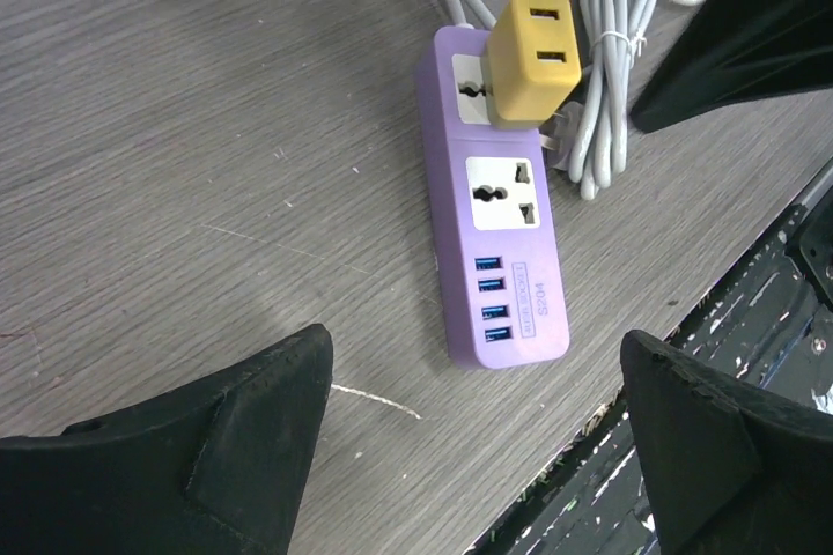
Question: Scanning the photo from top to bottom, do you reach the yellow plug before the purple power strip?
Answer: yes

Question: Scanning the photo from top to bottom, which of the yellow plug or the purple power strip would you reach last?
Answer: the purple power strip

